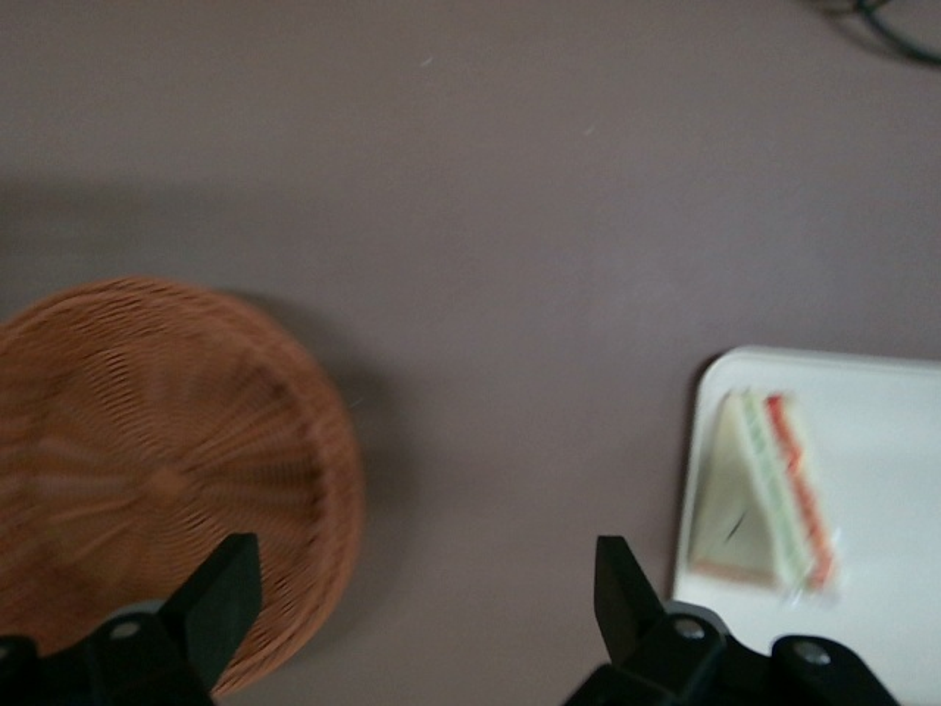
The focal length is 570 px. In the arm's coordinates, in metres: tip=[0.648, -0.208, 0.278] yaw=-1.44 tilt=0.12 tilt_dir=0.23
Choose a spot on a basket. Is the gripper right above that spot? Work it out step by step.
Basket: at (160, 469)
Spot straight below the gripper: (460, 412)
Offset right in the image ≈ -0.223 m
Offset up in the image ≈ -0.039 m
Image right, in the arm's axes = (cos(yaw), sin(yaw)) = (cos(-1.44), sin(-1.44)) = (0.130, -0.991)
Image up, in the arm's axes = (-sin(yaw), cos(yaw)) = (0.991, 0.130)
Move = offset right × image right + offset up × image up = -0.223 × (0.130, -0.991) + (-0.039) × (0.991, 0.130) = (-0.068, 0.216) m
Goal = tip + move = (0.648, -0.208) + (-0.068, 0.216) = (0.580, 0.008) m
Length of the move = √((-0.068)² + 0.216²) = 0.226 m
Lined up (within 0.02 m)? 0.226 ≥ 0.02, so no
